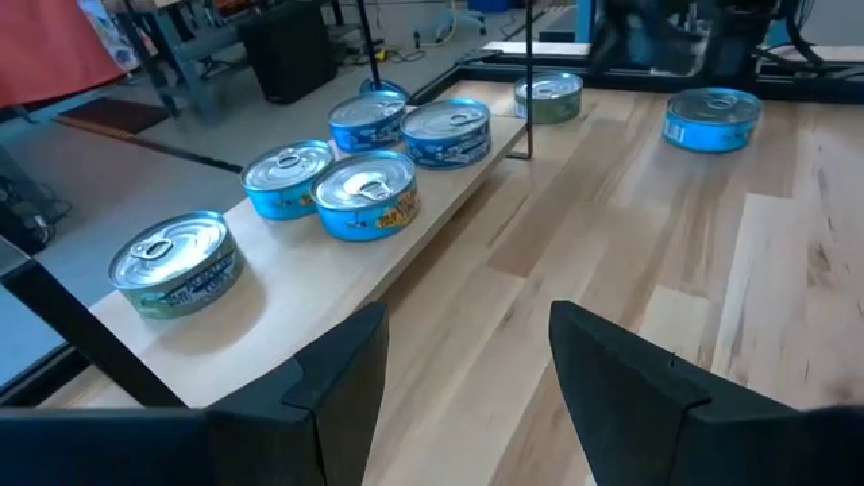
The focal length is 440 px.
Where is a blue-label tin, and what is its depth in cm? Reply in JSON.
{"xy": [446, 127], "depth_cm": 40.3}
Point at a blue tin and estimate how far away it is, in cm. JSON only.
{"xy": [277, 176], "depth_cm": 38.3}
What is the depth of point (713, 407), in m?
0.058
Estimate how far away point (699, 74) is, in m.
0.524
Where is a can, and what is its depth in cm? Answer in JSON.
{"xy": [176, 267], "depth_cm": 29.7}
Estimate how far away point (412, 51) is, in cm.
366.7
